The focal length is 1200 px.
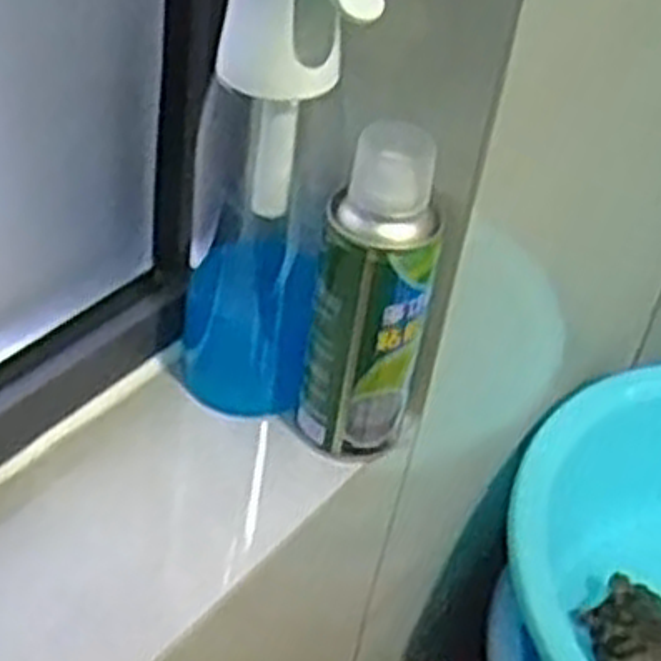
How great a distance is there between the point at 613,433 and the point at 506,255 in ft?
0.494

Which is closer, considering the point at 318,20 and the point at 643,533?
the point at 318,20

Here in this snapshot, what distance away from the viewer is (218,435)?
1.975 ft

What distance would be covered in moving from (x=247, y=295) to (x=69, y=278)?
4.63 inches

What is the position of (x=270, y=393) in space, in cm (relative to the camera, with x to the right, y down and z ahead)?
(-3.0, 3.1, 59.3)

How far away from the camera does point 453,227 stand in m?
0.543

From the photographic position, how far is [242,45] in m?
0.481

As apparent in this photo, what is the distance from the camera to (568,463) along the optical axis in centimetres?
83.5

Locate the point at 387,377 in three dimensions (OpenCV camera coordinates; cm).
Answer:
(2.5, 2.1, 54.9)

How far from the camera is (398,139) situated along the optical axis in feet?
1.604

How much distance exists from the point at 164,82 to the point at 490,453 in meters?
0.385

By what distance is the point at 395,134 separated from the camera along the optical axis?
0.488 metres

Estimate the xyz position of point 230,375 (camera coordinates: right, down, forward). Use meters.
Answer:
(-0.049, 0.022, 0.592)

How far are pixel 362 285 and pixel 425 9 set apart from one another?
0.118 metres

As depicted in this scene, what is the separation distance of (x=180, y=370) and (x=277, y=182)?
129 mm

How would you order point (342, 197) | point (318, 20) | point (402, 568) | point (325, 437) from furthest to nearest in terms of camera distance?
point (402, 568) > point (325, 437) > point (342, 197) > point (318, 20)

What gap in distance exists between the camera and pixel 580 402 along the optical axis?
82.9 centimetres

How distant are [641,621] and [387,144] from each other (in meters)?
0.459

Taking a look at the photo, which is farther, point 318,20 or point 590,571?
point 590,571

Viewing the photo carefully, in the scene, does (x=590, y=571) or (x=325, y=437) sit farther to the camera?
(x=590, y=571)

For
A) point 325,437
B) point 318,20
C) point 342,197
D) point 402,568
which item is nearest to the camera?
point 318,20

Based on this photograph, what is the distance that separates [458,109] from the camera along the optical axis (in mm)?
506

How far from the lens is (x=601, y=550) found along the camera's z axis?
86.2cm
